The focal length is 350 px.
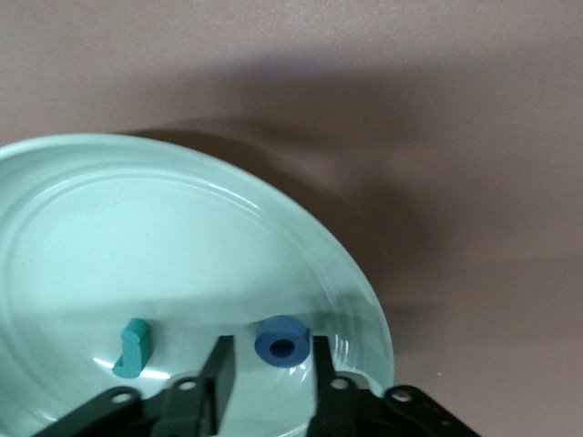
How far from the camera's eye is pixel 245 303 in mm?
155

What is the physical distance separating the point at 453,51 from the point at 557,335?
13.2 centimetres

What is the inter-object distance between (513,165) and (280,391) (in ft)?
0.472

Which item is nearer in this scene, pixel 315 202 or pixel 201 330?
pixel 315 202

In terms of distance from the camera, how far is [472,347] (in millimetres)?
162

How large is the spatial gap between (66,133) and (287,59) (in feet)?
0.284

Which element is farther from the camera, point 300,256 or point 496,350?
point 496,350

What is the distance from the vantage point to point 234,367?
0.535 ft

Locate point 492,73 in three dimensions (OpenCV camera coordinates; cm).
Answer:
(6.4, -4.8, 11.3)

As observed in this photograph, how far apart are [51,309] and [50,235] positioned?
0.136ft

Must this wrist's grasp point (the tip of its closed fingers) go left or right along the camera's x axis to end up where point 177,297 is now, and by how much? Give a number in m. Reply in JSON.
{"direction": "left", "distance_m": 0.042}

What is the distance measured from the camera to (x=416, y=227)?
13.8 centimetres

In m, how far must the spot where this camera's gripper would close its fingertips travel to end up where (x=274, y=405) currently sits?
0.034

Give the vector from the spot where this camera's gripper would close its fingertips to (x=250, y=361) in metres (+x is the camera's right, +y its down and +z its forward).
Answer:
(-0.011, 0.005, 0.005)

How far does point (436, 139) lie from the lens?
123mm

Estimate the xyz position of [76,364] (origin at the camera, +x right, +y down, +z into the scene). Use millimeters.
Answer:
(-110, 72, 177)

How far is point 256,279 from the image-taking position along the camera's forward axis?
0.487ft

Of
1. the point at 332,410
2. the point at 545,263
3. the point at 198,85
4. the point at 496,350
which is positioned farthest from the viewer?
the point at 496,350

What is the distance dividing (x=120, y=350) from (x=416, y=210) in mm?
153

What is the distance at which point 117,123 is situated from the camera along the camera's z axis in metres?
0.127

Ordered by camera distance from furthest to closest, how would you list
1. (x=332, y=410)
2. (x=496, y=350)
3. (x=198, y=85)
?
1. (x=496, y=350)
2. (x=198, y=85)
3. (x=332, y=410)

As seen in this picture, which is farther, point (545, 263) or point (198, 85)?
point (545, 263)

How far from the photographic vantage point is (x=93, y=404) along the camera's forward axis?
0.345 feet

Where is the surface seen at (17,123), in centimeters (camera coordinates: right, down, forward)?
(-10.2, -3.7, 13.0)

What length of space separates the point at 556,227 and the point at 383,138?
0.077 m

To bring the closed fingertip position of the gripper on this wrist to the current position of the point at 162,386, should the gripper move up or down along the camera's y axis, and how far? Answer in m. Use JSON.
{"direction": "down", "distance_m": 0.022}

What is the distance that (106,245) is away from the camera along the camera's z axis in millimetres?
147
